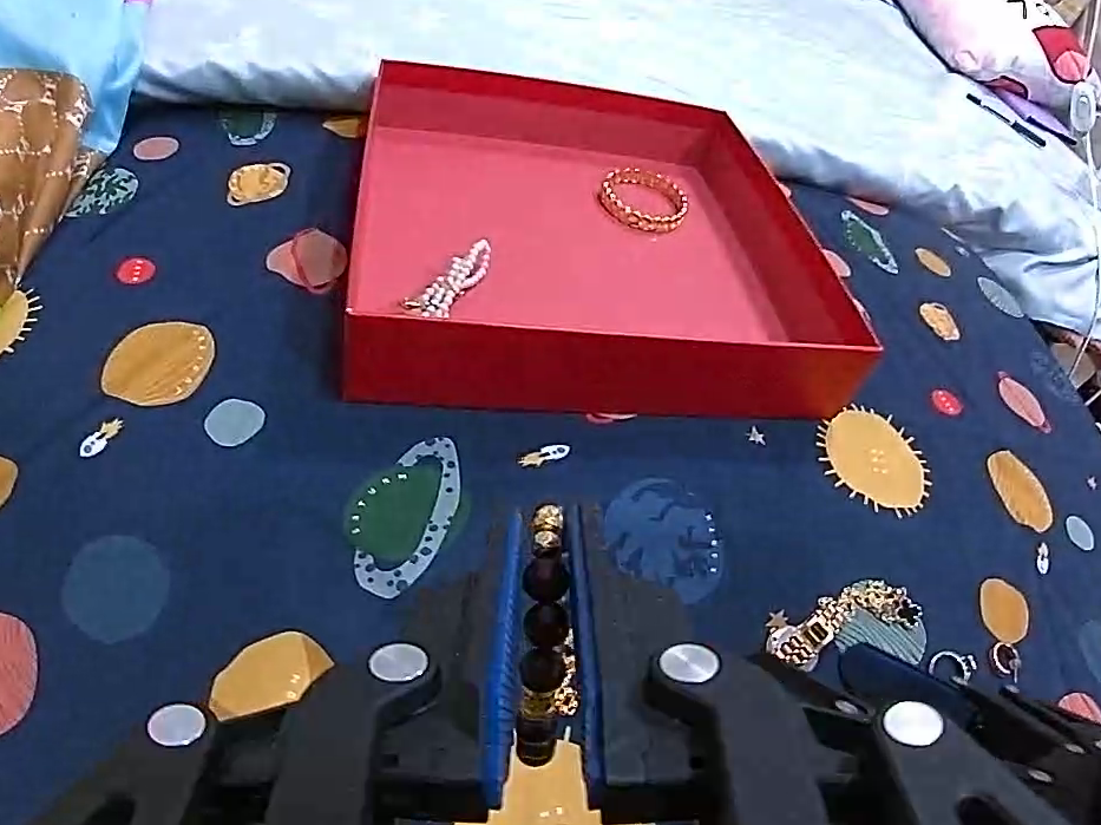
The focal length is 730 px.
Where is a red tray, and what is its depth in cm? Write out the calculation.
Pixel: (716, 315)
Opposite edges: (355, 230), (826, 258)
Size in the image = √((826 - 355)² + (258 - 230)²) = 472 px
Real size ≈ 25.3 cm
Depth = focal length · real size / size in the image = 730 · 25.3 / 472 = 39.1 cm
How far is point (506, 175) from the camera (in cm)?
44.3
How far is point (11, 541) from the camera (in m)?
0.20
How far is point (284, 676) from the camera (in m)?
0.20
